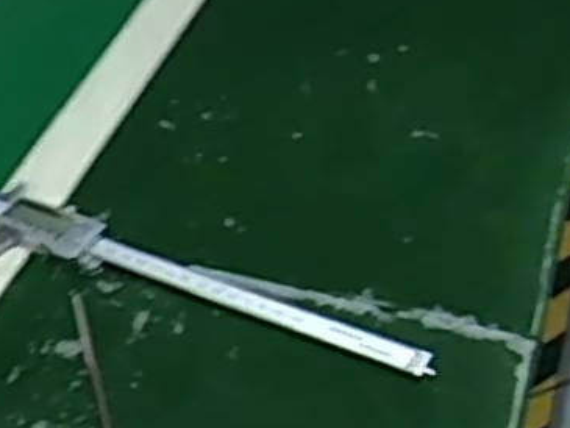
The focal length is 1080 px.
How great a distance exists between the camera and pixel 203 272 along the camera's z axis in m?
0.616

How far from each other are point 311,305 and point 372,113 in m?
0.189

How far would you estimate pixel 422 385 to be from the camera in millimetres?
560

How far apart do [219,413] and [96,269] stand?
0.121 metres

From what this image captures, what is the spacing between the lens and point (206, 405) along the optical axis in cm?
56.5

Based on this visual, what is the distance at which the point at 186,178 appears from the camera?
695 millimetres

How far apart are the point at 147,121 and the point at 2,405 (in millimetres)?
237

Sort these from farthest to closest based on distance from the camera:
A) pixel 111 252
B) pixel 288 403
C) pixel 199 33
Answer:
pixel 199 33 → pixel 111 252 → pixel 288 403

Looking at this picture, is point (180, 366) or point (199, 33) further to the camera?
point (199, 33)

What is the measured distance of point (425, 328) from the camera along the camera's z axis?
23.10 inches

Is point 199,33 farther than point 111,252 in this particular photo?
Yes

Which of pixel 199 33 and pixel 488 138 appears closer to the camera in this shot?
pixel 488 138

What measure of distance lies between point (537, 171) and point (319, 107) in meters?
0.158

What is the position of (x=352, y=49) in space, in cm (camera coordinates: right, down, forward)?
(4.9, -11.6, 78.8)

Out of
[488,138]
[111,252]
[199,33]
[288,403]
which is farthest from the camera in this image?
[199,33]

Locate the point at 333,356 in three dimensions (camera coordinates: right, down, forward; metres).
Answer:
(0.026, 0.077, 0.576)

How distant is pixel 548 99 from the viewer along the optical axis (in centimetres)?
73.4

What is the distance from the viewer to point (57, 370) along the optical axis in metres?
0.576

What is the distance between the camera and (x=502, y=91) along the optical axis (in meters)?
0.749

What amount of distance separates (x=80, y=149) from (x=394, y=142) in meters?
0.203

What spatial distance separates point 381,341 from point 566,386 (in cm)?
94.6

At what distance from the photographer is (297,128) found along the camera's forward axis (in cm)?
73.0

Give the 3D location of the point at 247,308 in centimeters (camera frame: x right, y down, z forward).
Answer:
(-2.0, 5.3, 59.8)
